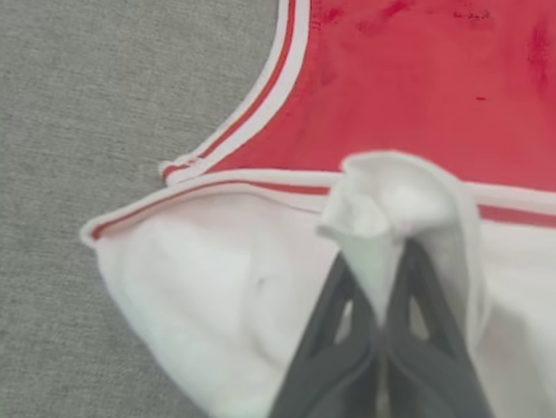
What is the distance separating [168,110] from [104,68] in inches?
1.28

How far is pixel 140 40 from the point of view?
11.02 inches

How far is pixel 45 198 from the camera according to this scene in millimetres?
230

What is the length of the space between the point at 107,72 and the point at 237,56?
5.3 centimetres

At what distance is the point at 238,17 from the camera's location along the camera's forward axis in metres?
0.299

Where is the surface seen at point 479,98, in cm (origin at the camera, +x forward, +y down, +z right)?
(27.8, -5.2, 9.2)

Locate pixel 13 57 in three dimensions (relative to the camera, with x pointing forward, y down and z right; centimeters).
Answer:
(26.6, -5.9, -10.1)

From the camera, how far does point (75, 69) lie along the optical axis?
0.265 meters

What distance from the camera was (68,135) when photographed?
0.246 metres

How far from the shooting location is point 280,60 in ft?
0.915

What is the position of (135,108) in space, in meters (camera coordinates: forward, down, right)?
(0.257, -0.039, -0.054)

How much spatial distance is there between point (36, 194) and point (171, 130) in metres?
0.052

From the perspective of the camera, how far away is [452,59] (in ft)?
0.956

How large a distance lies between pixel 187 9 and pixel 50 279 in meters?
0.143

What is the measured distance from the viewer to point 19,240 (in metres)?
0.220

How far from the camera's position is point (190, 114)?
0.259 m
